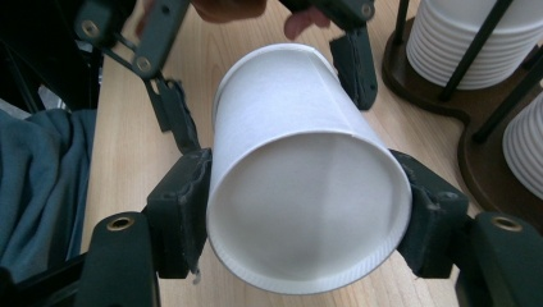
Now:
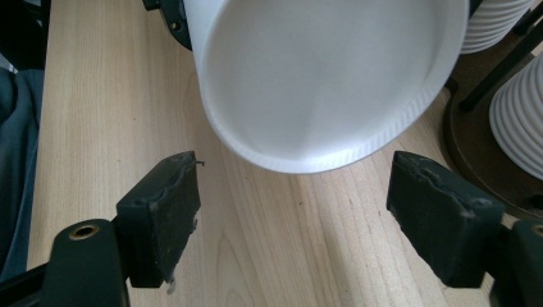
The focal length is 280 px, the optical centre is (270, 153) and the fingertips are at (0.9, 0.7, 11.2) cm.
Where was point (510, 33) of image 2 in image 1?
[519, 69]
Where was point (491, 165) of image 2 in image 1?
[508, 195]
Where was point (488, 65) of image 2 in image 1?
[499, 99]
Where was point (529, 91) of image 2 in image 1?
[537, 124]
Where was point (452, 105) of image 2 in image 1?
[466, 137]
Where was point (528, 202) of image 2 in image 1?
out of view
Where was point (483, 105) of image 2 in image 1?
[496, 137]
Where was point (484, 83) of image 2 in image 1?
[494, 117]
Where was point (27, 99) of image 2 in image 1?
[81, 136]
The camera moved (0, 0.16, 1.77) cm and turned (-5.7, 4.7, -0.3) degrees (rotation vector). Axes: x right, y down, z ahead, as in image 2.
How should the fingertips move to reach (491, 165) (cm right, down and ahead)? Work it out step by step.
Same point in image 1: (508, 195)
Lens distortion: small
With the camera's turn undone = (508, 195) rotated by (5.7, -4.7, 0.3) degrees = (469, 166)
Parallax in x = 469 - 491 = -22 px
Pixels from centre = 469 - 270 = 199 px
Depth = (focal length * move right - pixels from centre * move ahead) / parallax = (280 * 0 - 199 * 1.77) / (-22) = (0 - 352.23) / (-22) = -352.23 / (-22) = 16.0 cm
Right of the camera ≈ 12.8 cm
Down from the camera ≈ 0.7 cm
Offset = (right, down, depth) - fingertips = (12.8, 0.7, 16.0) - (0.9, 0.7, 11.2) = (11.9, 0.0, 4.8) cm
Between the fingers? no
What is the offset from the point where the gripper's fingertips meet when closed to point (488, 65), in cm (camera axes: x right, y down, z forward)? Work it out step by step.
Same point in image 1: (499, 99)
Lens distortion: small
With the camera's turn undone = (499, 99) rotated by (5.7, -4.7, 0.3) degrees = (468, 75)
Parallax in x = 468 - 488 = -20 px
Pixels from centre = 468 - 270 = 198 px
Depth = (focal length * move right - pixels from centre * move ahead) / parallax = (280 * 0 - 198 * 1.77) / (-20) = (0 - 350.46) / (-20) = -350.46 / (-20) = 17.5 cm
Right of the camera ≈ 13.8 cm
Down from the camera ≈ -5.5 cm
Offset = (right, down, depth) - fingertips = (13.8, -5.5, 17.5) - (0.9, 0.7, 11.2) = (12.9, -6.2, 6.3) cm
Between the fingers? no
